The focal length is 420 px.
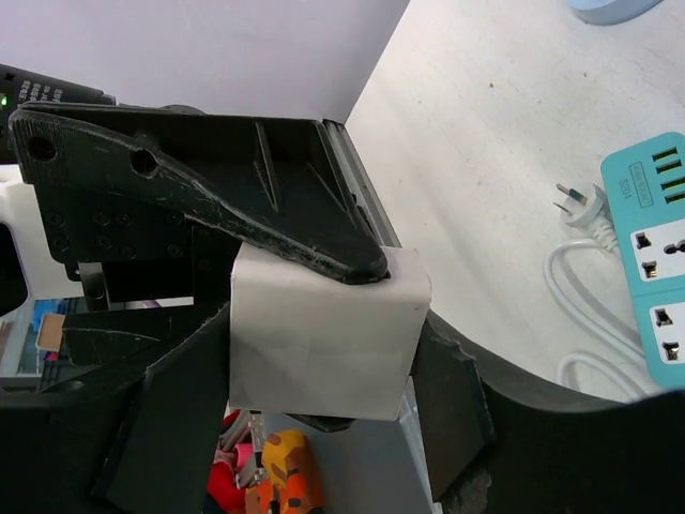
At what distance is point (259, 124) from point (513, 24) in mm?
398

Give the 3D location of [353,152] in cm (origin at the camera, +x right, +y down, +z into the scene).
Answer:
(1.8, -18.3, 69.3)

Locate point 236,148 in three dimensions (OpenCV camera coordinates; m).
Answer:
(-0.039, -0.042, 0.152)

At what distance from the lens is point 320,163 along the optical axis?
0.499 ft

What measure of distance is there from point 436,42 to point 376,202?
22.2cm

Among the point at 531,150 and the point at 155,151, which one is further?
the point at 531,150

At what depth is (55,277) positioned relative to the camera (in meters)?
0.187

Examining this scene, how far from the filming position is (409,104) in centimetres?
57.2

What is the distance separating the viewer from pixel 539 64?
1.294ft

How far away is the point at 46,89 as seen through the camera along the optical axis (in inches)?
7.99

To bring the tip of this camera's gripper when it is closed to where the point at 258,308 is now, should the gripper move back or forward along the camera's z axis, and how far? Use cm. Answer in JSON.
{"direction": "back", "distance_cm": 3.3}

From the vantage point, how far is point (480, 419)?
0.072 metres

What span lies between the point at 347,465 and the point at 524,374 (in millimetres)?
568

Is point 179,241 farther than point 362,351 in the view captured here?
Yes

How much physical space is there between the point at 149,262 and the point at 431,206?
37.9 centimetres

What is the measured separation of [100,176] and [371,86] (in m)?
0.604

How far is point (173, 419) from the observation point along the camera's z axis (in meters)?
0.087

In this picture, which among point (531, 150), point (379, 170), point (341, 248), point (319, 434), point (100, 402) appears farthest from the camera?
point (319, 434)

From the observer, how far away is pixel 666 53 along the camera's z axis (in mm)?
302

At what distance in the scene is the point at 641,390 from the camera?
0.287 m

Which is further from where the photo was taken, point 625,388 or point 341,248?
point 625,388

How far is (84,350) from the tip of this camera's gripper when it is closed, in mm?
104

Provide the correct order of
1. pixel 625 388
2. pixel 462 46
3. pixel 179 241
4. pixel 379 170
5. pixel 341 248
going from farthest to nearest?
pixel 379 170 > pixel 462 46 > pixel 625 388 > pixel 179 241 > pixel 341 248

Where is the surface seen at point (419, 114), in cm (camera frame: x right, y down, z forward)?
(10.0, -19.6, 55.0)

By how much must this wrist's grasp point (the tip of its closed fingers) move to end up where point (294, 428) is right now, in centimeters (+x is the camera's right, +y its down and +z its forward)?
(-7.2, 25.4, 53.4)

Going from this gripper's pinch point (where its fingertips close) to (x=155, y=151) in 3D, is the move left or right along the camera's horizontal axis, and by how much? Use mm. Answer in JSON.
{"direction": "left", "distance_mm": 51}

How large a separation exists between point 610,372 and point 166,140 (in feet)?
1.075
